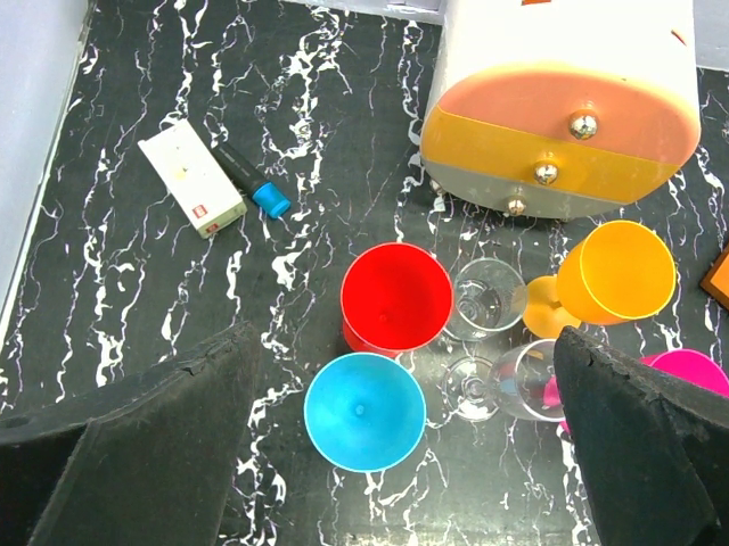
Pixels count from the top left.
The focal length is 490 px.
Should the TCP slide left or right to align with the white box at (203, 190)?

left

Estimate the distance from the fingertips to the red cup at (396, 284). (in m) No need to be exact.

about 0.28 m

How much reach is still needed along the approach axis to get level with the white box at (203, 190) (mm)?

about 306 mm

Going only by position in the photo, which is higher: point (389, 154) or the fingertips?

point (389, 154)

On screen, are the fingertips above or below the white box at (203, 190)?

below

